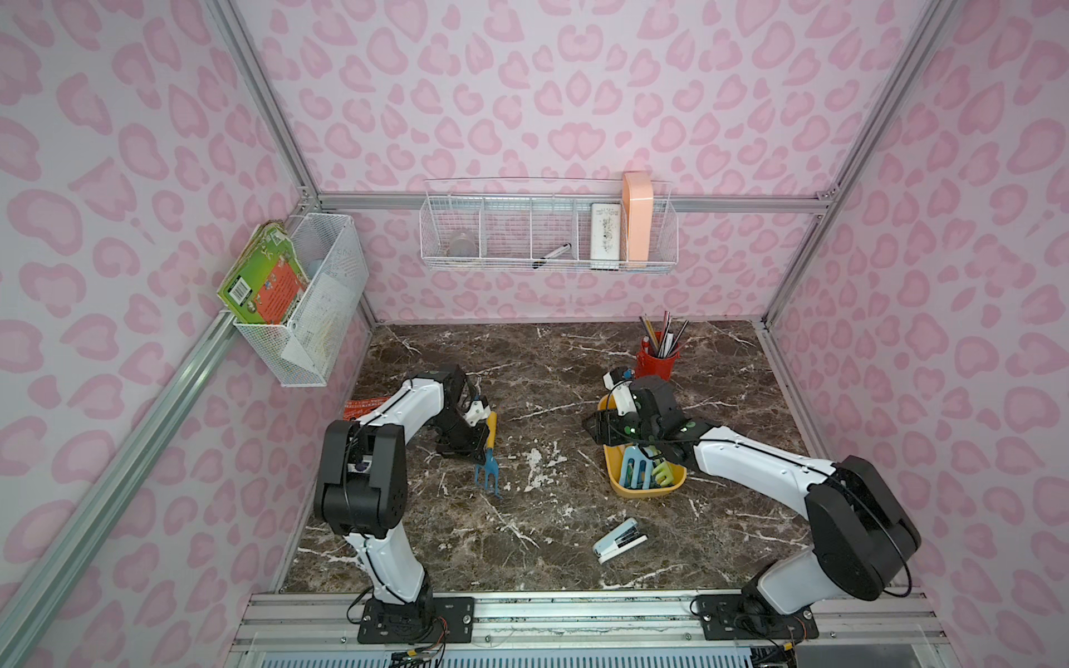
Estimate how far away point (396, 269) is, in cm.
113.5
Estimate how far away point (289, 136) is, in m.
0.847
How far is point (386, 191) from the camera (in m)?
0.963
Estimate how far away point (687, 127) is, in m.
0.874
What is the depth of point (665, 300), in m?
1.233
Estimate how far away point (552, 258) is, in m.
0.968
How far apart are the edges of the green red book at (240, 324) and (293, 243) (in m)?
0.185
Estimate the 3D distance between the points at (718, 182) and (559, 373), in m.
0.596
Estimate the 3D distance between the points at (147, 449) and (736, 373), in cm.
117.1
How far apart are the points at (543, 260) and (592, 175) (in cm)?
22.3
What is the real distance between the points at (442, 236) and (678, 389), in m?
0.702
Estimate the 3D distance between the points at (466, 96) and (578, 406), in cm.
72.1
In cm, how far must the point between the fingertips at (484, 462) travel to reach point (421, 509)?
16.2
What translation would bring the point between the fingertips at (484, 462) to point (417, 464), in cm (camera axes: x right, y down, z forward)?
-16.1, 1.6, 4.3
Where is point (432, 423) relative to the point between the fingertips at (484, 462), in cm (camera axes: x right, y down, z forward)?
-7.5, -10.6, -13.6
